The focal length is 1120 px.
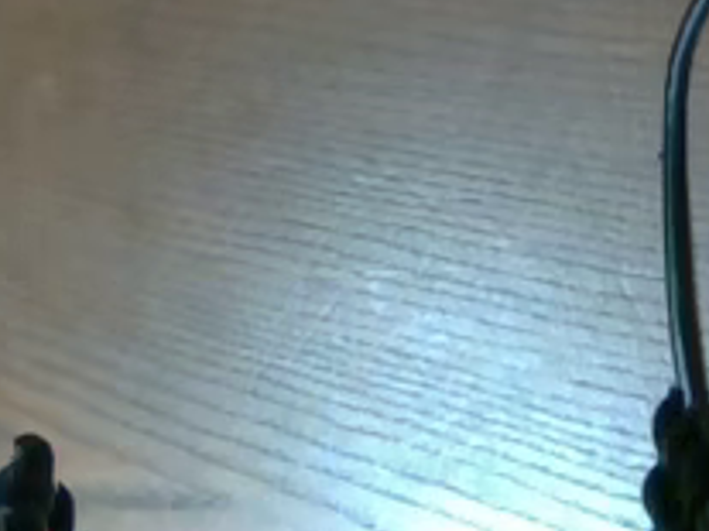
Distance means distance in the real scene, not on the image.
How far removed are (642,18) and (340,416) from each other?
14.7cm

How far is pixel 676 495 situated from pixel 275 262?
25.5cm

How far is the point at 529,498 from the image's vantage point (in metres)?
0.328

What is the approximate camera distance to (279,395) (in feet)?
1.153

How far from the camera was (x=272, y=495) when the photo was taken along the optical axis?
361 millimetres

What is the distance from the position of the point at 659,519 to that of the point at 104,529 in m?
0.323

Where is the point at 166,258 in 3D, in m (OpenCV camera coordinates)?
(-0.060, -0.003, 0.354)

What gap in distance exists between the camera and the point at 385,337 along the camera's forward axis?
1.091ft

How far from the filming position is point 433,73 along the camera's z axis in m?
0.307

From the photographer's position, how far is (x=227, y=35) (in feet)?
1.075

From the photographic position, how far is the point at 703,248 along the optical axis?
0.958 feet

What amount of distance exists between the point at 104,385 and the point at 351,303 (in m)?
0.097

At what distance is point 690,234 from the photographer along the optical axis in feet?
0.960

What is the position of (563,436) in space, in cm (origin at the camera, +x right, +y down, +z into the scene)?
(5.8, 4.7, 32.0)

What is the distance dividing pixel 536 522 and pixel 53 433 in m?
0.167

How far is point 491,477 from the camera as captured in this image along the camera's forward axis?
33.1cm

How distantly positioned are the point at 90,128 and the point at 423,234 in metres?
0.115

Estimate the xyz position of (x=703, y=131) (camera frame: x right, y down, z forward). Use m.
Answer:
(0.089, -0.035, 0.285)
